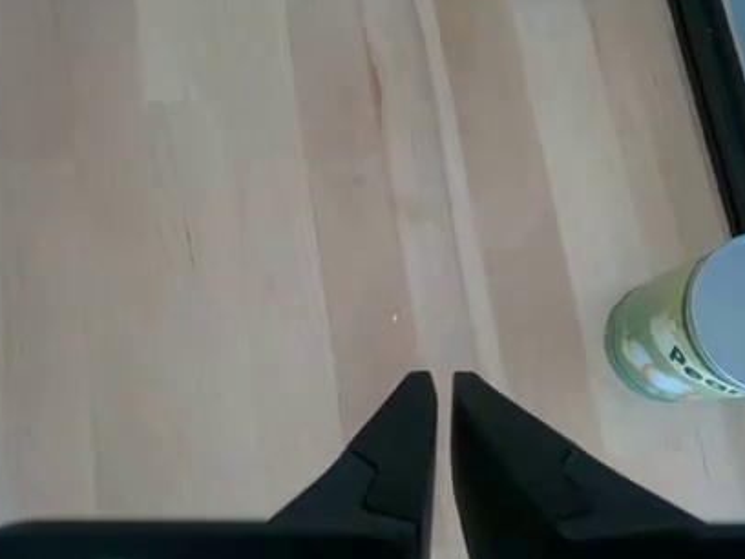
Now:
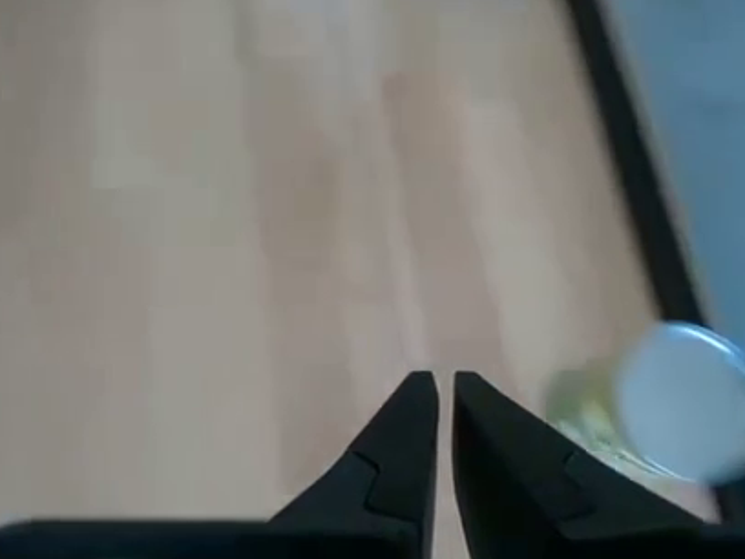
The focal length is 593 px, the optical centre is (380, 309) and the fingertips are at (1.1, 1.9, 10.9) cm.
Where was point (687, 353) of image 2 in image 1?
out of view
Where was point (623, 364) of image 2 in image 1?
[700, 273]
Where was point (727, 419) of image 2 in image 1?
out of view
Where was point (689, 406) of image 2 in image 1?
out of view
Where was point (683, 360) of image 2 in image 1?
out of view
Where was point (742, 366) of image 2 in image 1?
out of view
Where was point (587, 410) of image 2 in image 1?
[656, 327]
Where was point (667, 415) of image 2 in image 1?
out of view
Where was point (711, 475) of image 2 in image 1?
out of view
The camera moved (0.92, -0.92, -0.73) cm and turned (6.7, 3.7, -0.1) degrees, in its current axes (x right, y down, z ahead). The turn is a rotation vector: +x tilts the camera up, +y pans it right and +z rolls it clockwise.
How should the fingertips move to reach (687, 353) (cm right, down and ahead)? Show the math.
Match in image 1: out of view, so can't triangulate
Depth: about 26.5 cm
Right of the camera: about 13.9 cm
Down from the camera: about 2.0 cm
Offset = (right, down, depth) - fingertips = (13.9, 2.0, 26.5) - (1.1, 1.9, 10.9) = (12.8, 0.1, 15.6) cm
Between the fingers? no
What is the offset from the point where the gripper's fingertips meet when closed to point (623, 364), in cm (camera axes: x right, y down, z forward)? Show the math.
Match in image 1: (700, 273)
Lens distortion: small
With the camera's turn undone = (700, 273) rotated by (-6.7, -3.7, 0.1) degrees = (652, 343)
Parallax in x = 652 - 623 = 29 px
Pixels from centre = 652 - 380 = 272 px
Depth = (focal length * move right - pixels from centre * move ahead) / parallax = (593 * 0.92 - 272 * (-0.73)) / 29 = (545.56 - (-198.56)) / 29 = 744.12 / 29 = 25.7 cm
Right of the camera = (x - centre x) * depth / focal length = (623 - 380) * 25.7 / 593 = 10.5 cm
Down from the camera = (y - centre y) * depth / focal length = (364 - 309) * 25.7 / 593 = 2.4 cm
Offset = (right, down, depth) - fingertips = (10.5, 2.4, 25.7) - (1.1, 1.9, 10.9) = (9.4, 0.5, 14.8) cm
Between the fingers? no
